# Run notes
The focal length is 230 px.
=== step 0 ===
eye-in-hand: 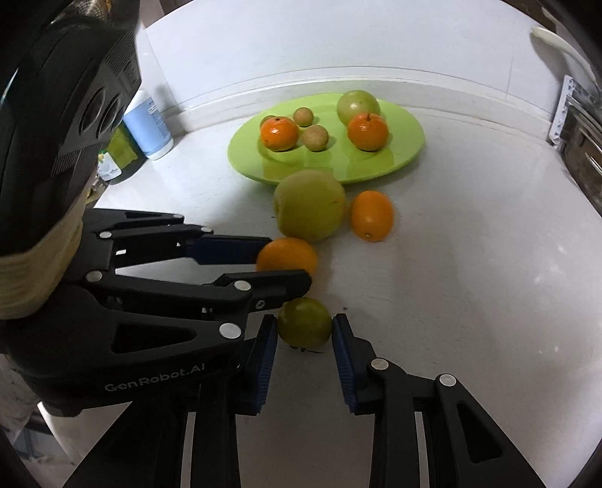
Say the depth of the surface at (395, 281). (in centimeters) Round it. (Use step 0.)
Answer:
14
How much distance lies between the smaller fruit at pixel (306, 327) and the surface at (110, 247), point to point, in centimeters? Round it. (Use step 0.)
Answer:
10
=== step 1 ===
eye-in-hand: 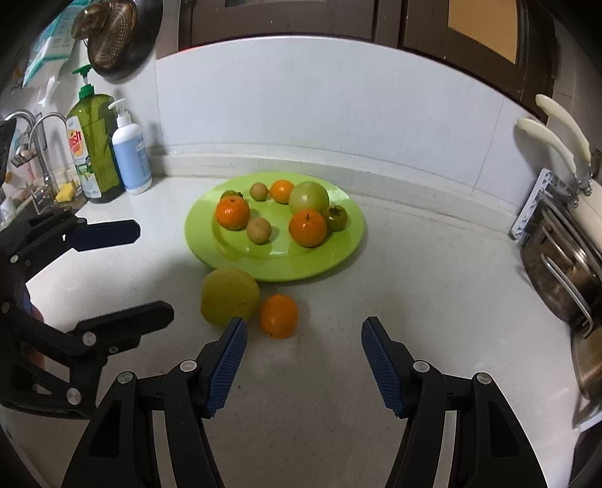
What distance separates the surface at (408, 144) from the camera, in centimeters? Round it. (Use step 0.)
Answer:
19
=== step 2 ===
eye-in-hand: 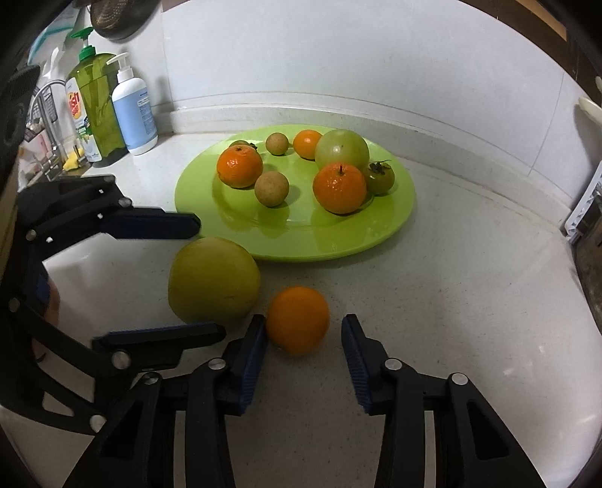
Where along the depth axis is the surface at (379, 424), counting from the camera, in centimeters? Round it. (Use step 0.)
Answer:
5
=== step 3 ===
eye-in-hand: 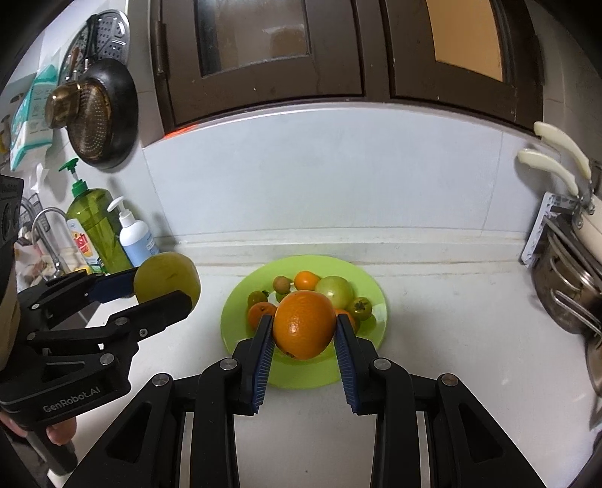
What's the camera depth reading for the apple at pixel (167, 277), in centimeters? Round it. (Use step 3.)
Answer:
13
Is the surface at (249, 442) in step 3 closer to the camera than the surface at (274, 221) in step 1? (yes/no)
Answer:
yes
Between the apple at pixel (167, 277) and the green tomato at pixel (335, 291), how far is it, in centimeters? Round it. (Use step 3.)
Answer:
20
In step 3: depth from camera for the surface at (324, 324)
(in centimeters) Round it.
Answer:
10
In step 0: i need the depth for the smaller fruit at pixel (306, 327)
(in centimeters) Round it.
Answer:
11
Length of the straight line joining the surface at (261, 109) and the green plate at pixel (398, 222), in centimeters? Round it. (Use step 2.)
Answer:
24
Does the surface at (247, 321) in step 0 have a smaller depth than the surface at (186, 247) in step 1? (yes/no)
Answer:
yes
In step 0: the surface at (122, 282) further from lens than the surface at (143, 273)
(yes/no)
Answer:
no
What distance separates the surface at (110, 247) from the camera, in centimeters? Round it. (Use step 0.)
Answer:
8
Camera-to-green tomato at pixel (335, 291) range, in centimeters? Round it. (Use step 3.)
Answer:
28
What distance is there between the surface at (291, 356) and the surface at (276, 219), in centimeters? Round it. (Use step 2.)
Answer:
10
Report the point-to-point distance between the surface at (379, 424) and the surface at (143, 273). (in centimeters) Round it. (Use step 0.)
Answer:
22
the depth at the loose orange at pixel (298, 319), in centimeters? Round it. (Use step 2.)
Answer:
10
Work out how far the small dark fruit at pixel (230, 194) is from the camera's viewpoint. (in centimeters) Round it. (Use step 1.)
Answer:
28
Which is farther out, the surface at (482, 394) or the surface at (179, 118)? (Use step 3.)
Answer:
surface at (179, 118)
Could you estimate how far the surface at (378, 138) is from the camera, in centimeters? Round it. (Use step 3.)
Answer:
27
